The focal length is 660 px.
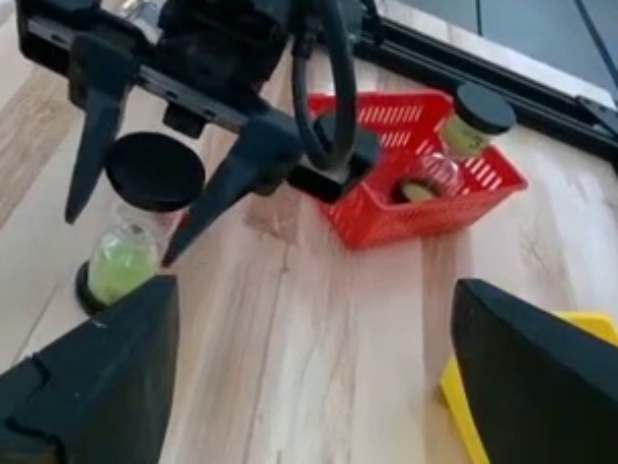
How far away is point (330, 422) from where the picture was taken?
0.364 m

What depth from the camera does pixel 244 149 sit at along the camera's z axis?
29.4 cm

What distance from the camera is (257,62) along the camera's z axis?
303 mm

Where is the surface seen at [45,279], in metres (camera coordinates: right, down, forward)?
(-0.143, 0.026, 0.350)

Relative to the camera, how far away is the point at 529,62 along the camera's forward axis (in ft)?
2.644

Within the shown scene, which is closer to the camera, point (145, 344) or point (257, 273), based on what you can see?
point (145, 344)

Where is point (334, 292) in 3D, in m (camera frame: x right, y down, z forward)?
(0.015, 0.038, 0.431)

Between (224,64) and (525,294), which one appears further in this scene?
(525,294)

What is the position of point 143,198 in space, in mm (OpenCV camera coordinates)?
(-73, -15, 286)

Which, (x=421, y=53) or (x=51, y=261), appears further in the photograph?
(x=421, y=53)

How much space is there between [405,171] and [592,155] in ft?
0.985

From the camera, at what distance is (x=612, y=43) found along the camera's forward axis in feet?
12.943

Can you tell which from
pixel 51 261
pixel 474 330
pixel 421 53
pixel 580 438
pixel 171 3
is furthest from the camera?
pixel 421 53

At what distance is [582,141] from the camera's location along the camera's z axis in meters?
0.709

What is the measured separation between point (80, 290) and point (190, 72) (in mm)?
134

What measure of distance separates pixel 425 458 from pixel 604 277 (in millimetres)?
276

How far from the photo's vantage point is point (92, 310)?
34.8 cm

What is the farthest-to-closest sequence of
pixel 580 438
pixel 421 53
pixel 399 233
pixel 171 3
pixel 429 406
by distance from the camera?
pixel 421 53 > pixel 399 233 > pixel 429 406 > pixel 171 3 > pixel 580 438

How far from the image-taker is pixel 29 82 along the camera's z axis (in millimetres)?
449

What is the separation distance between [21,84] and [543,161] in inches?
19.09

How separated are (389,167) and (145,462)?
18.56 inches

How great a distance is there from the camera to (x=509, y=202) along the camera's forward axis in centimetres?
58.8

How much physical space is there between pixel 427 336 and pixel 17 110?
1.016 ft
